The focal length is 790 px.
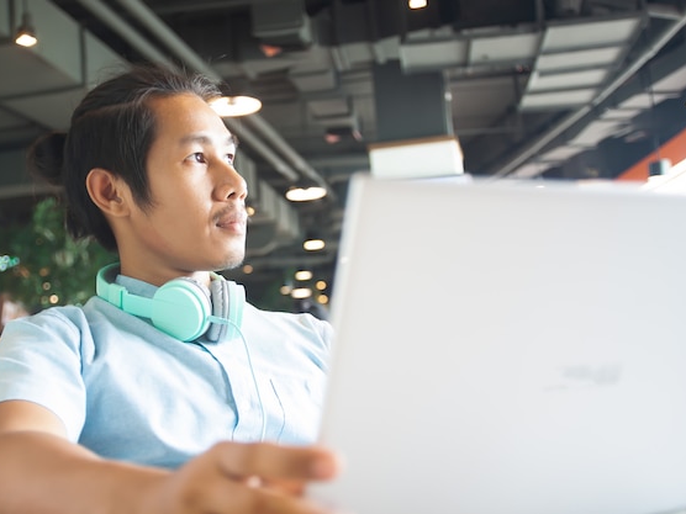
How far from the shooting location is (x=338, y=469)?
0.50 m

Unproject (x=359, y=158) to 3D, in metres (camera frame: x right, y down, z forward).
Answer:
(0.26, -1.53, 12.16)

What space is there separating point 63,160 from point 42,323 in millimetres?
531

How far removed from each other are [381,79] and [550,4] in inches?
69.4

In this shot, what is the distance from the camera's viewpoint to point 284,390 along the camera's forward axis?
1403mm

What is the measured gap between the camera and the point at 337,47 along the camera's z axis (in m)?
6.59

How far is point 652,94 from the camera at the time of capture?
25.0 feet

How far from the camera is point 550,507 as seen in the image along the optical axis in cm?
74

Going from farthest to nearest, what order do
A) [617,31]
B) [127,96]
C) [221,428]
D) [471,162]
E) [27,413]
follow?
[471,162], [617,31], [127,96], [221,428], [27,413]

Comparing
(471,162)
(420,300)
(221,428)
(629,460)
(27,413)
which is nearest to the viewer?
(420,300)

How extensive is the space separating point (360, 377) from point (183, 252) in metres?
0.83

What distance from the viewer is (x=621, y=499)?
0.78 m

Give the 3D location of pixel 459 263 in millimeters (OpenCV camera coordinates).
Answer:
(96, 5, 651)

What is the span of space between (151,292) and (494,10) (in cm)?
511

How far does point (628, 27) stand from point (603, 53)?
0.50 m

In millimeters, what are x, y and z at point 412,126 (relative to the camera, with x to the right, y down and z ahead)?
(590, -1108, 6672)

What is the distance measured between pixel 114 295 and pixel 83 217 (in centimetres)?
29

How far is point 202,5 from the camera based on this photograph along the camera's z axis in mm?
6268

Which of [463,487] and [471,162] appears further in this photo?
[471,162]

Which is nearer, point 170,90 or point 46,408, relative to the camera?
point 46,408

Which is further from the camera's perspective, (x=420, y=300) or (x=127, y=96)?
(x=127, y=96)

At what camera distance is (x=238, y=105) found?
5425 millimetres

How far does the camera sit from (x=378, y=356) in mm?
615
